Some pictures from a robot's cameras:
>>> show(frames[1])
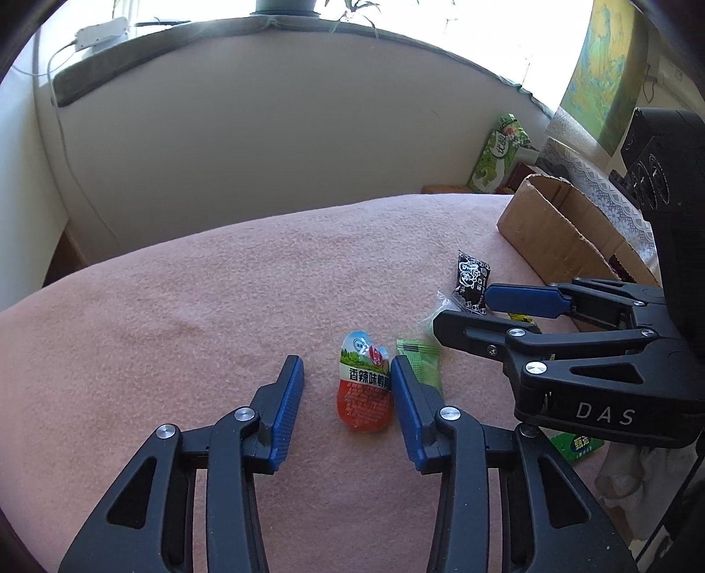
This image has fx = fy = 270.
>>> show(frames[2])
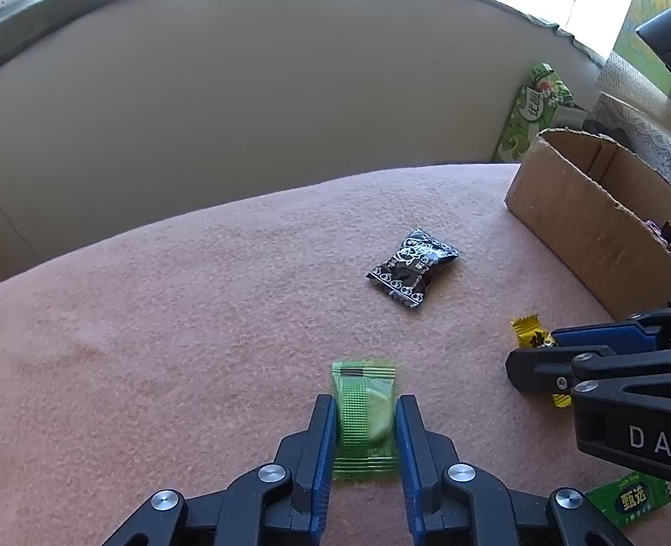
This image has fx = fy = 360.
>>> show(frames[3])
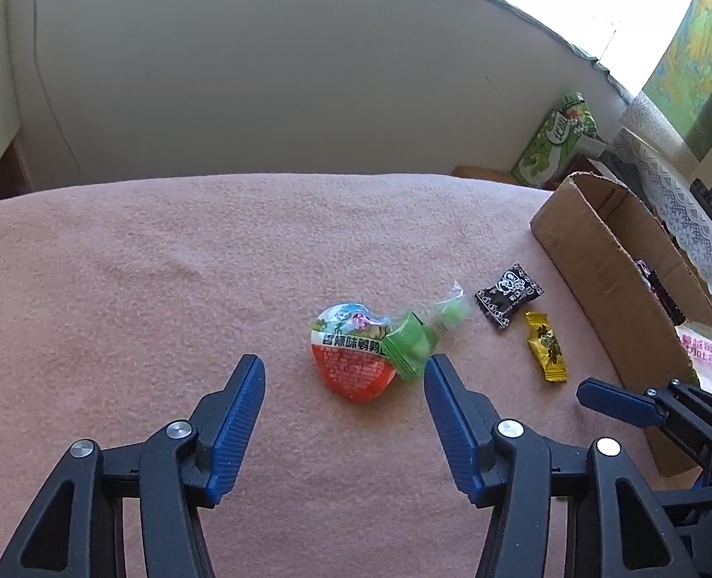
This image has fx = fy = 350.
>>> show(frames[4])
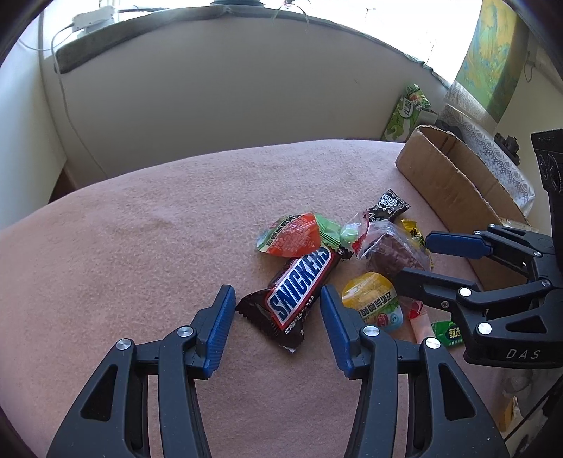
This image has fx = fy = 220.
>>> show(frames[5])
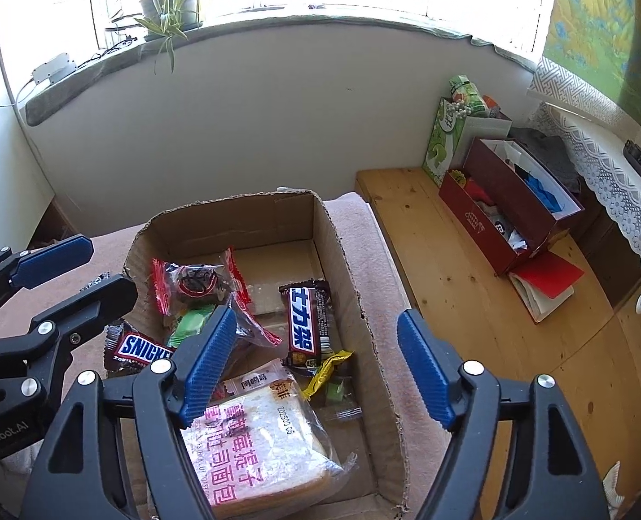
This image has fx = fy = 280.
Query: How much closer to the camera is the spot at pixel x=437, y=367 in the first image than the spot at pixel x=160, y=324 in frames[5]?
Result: 0.078 meters.
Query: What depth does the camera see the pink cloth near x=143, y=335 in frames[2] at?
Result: 0.136 meters.
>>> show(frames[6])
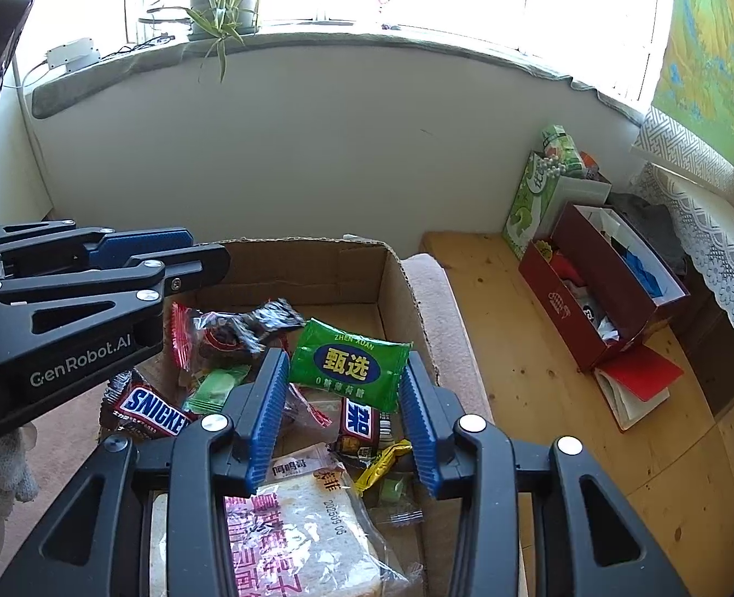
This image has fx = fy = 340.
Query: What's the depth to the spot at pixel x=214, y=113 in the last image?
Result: 0.508 meters.
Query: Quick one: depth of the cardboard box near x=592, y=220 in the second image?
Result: 0.161 meters.
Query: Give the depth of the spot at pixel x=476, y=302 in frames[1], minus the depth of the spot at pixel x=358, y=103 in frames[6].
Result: -0.383 meters.
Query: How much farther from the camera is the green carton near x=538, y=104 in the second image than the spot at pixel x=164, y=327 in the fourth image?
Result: 0.588 meters.
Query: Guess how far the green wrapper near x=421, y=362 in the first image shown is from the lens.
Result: 0.135 meters.
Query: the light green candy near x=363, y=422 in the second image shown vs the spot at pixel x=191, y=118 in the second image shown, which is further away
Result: The spot at pixel x=191, y=118 in the second image shown.
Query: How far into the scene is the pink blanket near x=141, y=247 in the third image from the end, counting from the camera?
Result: 0.132 meters.
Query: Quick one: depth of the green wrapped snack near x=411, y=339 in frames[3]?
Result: 0.160 meters.
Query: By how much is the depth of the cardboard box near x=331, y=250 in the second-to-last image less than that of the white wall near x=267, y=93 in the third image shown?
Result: 0.287 meters.
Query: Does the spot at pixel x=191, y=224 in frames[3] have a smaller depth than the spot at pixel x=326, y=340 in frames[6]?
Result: No.
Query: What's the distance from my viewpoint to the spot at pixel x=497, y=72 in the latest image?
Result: 0.515 meters.
